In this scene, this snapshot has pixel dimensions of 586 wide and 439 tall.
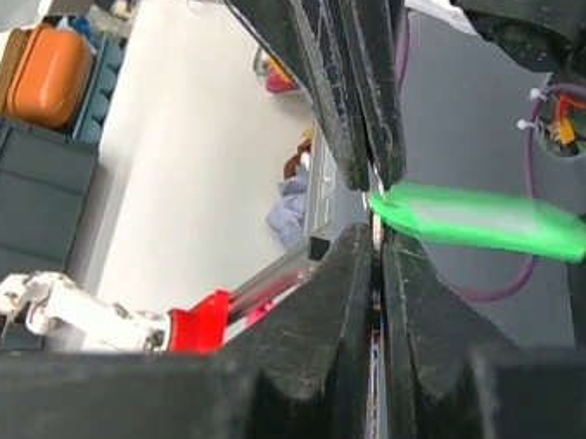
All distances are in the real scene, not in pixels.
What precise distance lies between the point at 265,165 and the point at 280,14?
2558mm

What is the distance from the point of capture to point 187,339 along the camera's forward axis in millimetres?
998

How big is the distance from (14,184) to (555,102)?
197.5 cm

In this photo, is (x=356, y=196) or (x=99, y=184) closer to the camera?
(x=356, y=196)

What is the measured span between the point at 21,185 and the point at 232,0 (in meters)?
2.173

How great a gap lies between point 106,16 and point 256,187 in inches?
38.02

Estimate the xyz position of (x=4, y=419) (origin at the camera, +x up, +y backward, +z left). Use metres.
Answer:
(-0.009, -0.035, 0.013)

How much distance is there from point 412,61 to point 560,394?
77.5 cm

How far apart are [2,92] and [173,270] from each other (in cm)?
81.7

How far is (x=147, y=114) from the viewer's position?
8.519 ft

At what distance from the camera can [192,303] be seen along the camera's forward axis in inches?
94.55

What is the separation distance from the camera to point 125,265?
2.351 m

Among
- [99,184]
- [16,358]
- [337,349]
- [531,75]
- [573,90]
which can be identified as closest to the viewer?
[16,358]

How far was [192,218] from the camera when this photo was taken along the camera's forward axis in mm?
2513

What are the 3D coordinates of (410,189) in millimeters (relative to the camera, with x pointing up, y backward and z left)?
(6, -141, -25)

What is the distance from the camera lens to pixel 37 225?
2172 millimetres

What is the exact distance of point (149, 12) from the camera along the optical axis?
9.101ft

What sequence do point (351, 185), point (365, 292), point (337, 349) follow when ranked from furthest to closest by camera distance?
1. point (351, 185)
2. point (365, 292)
3. point (337, 349)

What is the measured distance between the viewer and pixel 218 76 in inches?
109.83

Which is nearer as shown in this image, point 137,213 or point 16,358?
point 16,358

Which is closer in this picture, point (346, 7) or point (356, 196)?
point (346, 7)

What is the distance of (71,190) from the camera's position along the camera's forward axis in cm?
225.2

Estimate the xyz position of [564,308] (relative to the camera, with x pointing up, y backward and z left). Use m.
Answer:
(-0.063, -0.460, -0.189)
